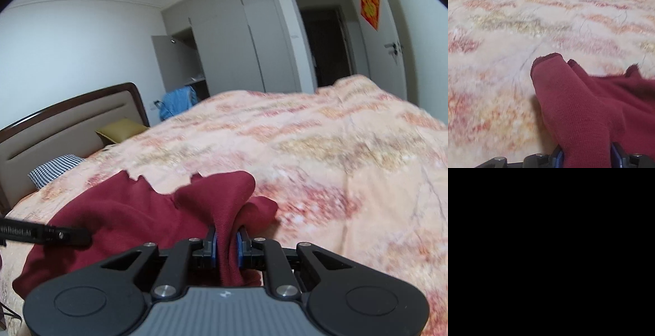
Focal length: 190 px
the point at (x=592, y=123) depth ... 143 mm.
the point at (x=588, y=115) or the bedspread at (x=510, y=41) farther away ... The bedspread at (x=510, y=41).
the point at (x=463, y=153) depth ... 198 mm.
